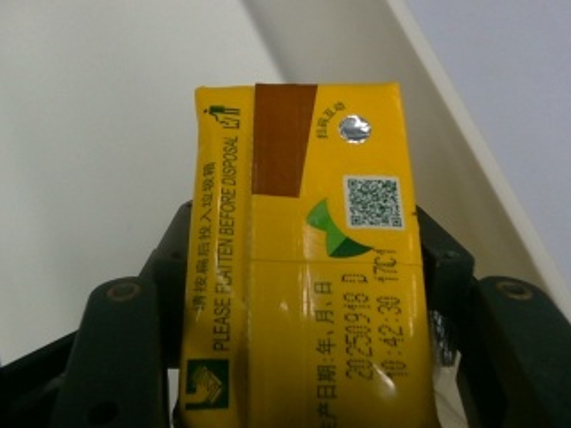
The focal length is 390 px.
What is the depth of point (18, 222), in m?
0.178
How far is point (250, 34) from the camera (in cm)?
19.5
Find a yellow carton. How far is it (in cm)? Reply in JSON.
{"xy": [307, 343], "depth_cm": 6.9}
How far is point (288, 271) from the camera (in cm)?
7.2
